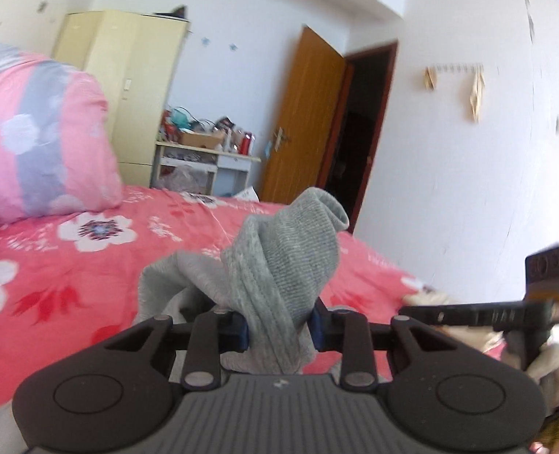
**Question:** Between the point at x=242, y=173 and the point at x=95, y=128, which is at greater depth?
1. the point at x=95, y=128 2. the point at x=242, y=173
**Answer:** 2. the point at x=242, y=173

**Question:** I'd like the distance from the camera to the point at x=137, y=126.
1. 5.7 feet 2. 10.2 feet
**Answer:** 1. 5.7 feet

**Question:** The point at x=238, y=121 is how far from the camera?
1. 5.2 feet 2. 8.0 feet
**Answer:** 2. 8.0 feet

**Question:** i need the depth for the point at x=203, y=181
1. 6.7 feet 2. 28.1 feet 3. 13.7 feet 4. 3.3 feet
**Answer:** 1. 6.7 feet

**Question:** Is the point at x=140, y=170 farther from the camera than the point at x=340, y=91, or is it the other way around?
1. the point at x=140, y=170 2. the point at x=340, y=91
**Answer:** 2. the point at x=340, y=91

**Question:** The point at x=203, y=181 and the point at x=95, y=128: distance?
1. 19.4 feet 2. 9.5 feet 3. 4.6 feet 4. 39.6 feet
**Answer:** 3. 4.6 feet

